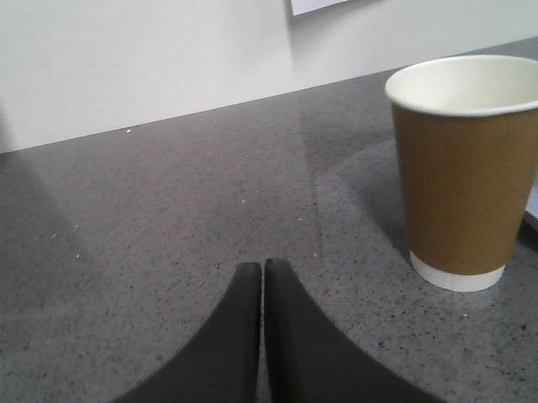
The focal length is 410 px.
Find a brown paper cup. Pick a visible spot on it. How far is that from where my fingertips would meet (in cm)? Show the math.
Where the fingertips would meet: at (264, 284), depth ~ 12.0 cm
Brown paper cup: at (464, 168), depth ~ 21.3 cm
Ahead = object depth - fingertip depth = 21.3 - 12.0 = 9.3 cm
Right of the fingertips ~ 10.2 cm
Down from the fingertips ~ -3.7 cm
Straight-line distance = sqrt(ahead**2 + right**2 + down**2) = sqrt(9.3**2 + 10.2**2 + (-3.7)**2) = 14.3 cm
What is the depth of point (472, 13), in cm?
61.4
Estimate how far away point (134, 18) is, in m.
0.545
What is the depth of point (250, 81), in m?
0.607
